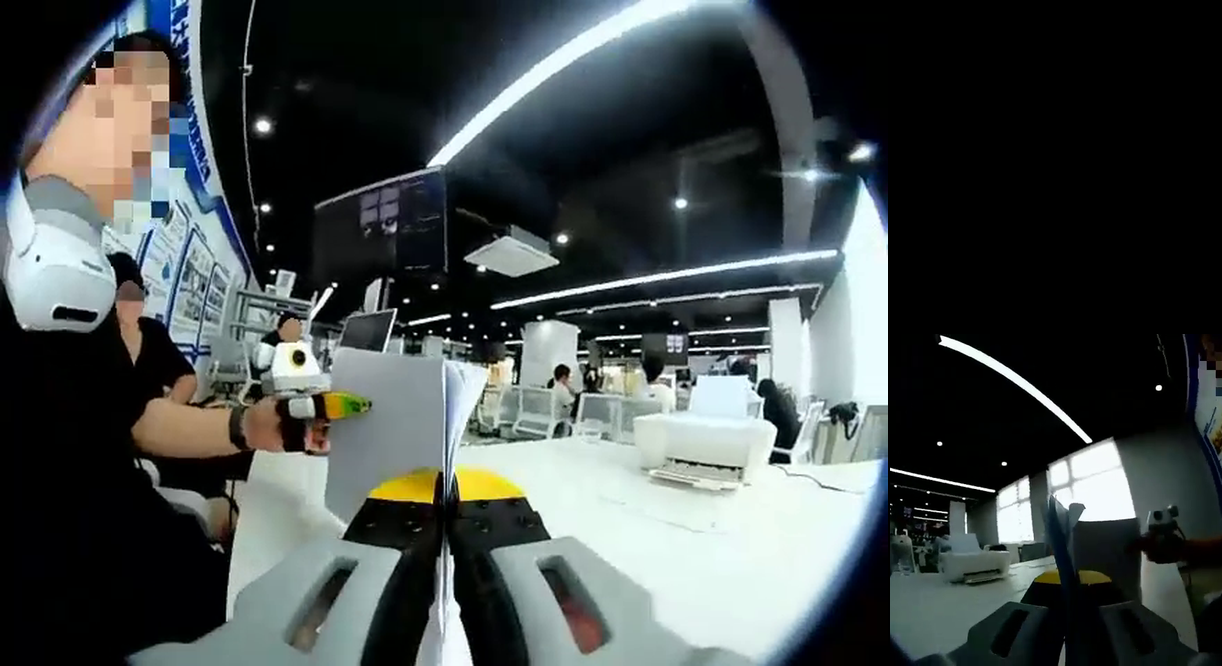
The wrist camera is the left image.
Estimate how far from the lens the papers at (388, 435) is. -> 0.26 meters.
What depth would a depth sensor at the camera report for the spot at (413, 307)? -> 5.71 meters.
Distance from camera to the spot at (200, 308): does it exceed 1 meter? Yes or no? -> Yes.
